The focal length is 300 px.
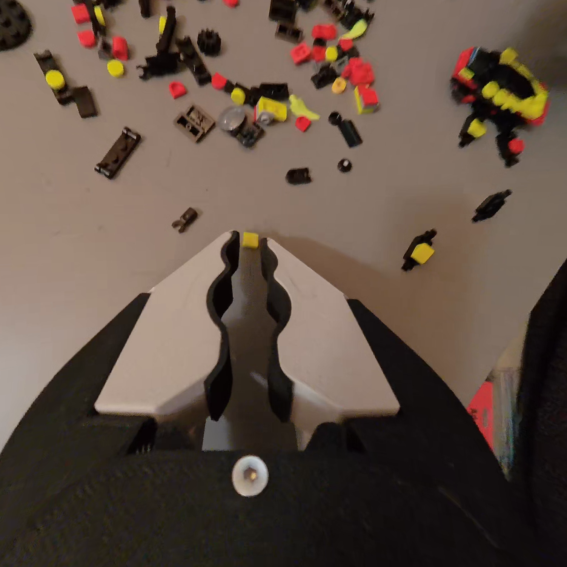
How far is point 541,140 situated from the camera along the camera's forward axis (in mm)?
222

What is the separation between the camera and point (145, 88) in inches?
6.08

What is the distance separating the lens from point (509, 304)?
20.2 centimetres

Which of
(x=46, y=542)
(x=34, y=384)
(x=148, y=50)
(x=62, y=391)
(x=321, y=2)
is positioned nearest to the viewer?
(x=46, y=542)

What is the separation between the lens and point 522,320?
203mm

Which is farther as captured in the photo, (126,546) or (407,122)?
(407,122)

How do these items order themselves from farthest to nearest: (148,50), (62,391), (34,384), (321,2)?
(321,2), (148,50), (34,384), (62,391)

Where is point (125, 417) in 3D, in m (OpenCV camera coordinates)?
(-0.033, 0.028, 0.061)

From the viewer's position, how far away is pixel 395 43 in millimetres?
199

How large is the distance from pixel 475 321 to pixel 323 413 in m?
0.163

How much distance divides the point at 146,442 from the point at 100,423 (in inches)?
0.41

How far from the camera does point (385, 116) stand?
192 mm

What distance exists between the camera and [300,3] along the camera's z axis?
0.179 meters

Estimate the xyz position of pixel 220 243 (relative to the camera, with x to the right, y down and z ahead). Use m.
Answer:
(-0.027, -0.017, 0.121)

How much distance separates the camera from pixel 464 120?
0.207 m

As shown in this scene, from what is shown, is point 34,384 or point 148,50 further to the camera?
point 148,50

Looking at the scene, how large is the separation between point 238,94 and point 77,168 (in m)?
0.093

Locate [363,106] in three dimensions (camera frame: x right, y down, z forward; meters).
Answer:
(0.046, -0.105, 0.180)

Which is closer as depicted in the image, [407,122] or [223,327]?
[223,327]

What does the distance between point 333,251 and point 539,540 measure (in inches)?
8.26

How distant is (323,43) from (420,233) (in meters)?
0.130

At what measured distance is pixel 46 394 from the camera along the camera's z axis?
63mm

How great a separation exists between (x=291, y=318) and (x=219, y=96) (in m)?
0.144
